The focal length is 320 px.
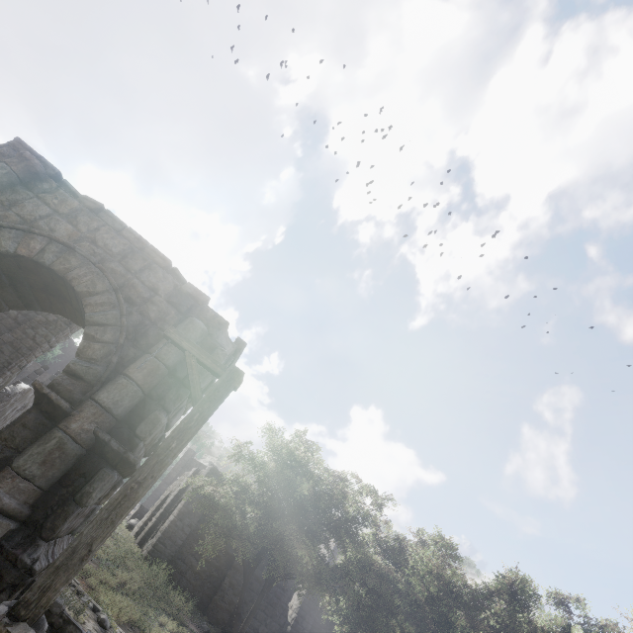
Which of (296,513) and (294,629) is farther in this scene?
(294,629)

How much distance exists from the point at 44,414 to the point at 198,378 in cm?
306

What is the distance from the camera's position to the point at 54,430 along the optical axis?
5.39 metres

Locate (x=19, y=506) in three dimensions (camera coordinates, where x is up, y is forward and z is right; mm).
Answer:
(-2888, 4801, -4508)

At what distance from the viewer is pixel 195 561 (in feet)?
61.4

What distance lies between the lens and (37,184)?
7.62 metres

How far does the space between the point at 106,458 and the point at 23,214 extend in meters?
5.82

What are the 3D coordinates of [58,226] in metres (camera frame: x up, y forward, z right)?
(2.11, 7.37, -6.00)

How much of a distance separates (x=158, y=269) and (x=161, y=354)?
7.95 ft

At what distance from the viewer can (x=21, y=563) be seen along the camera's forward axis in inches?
179

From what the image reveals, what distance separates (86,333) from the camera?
6.51m

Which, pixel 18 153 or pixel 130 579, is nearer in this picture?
pixel 18 153

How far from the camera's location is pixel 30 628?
3215mm

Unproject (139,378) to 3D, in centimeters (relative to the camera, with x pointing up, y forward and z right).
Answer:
(-123, 629, -351)

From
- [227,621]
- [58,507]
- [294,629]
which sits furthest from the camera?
[294,629]

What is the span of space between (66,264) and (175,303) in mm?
2356

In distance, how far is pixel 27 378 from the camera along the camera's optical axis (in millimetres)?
24422

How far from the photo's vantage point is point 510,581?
39.9ft

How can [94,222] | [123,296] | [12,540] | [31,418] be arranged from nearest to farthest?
1. [12,540]
2. [31,418]
3. [123,296]
4. [94,222]

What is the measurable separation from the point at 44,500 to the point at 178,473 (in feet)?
178

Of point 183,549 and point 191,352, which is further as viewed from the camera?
point 183,549

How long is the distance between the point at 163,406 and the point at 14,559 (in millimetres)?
2818

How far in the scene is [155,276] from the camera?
7785 mm
